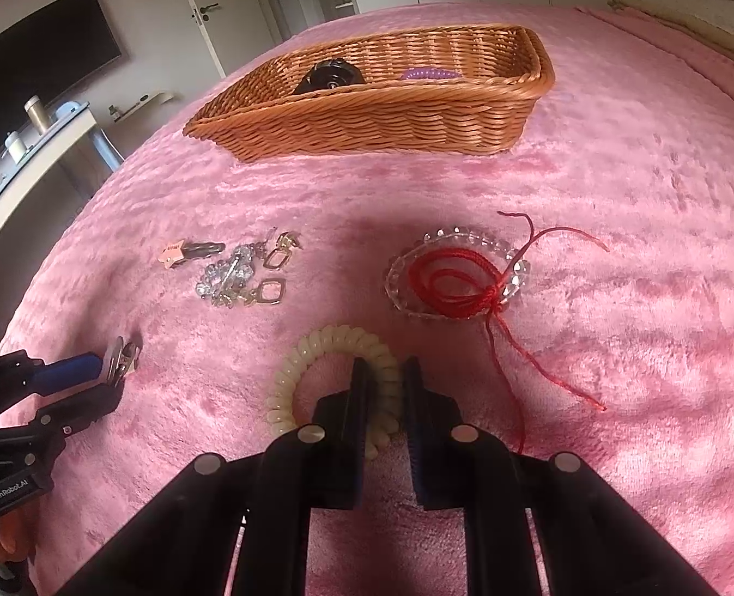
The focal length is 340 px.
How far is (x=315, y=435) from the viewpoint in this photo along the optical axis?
0.079 metres

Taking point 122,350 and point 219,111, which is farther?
point 219,111

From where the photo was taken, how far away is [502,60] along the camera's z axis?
23.9 centimetres

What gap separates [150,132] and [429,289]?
2038mm

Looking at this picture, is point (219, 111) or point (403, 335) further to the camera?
point (219, 111)

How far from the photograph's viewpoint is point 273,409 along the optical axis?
12.7cm

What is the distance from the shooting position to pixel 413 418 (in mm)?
88

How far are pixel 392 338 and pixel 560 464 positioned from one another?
8.3cm

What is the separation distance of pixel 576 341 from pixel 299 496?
110mm

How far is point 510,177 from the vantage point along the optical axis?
178 millimetres

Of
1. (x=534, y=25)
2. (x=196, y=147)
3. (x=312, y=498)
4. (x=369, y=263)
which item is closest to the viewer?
(x=312, y=498)

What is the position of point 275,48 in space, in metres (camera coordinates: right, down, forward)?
(-0.309, -0.795, 0.831)

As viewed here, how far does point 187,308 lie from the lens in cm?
17.6

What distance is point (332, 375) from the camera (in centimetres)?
12.9

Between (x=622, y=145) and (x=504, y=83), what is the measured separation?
0.410 feet

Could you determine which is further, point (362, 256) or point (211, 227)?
point (211, 227)

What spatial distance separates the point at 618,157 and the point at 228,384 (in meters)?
0.274

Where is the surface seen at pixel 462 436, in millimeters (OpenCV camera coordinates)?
(24, 35, 77)

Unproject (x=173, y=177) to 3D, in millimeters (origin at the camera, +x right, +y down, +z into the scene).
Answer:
(-218, -131, 312)

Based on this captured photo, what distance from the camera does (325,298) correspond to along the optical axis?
155 millimetres

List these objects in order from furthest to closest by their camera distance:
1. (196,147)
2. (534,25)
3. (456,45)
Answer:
(534,25) → (196,147) → (456,45)

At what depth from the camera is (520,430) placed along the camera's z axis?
9.9 centimetres

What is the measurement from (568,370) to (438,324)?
5.5 cm
